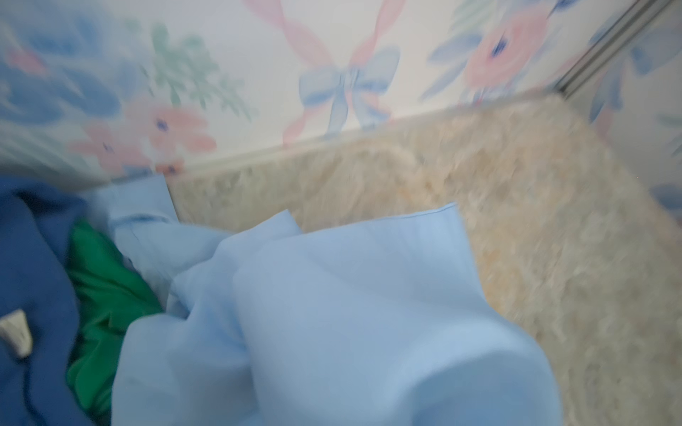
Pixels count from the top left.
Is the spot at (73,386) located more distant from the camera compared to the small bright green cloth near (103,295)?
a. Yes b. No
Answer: b
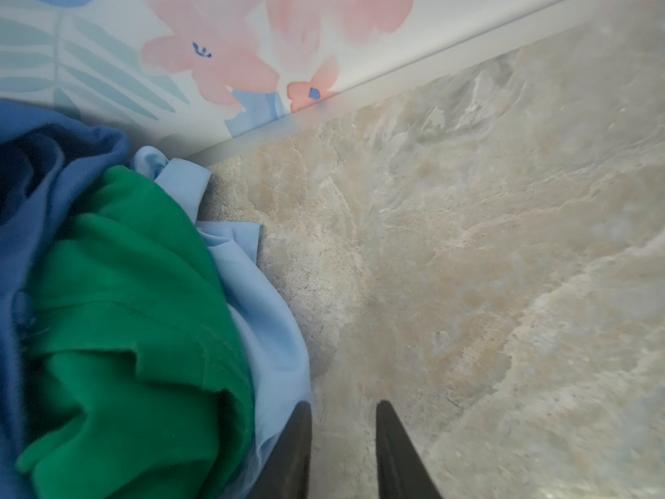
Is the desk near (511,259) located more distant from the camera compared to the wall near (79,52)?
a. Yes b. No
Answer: b
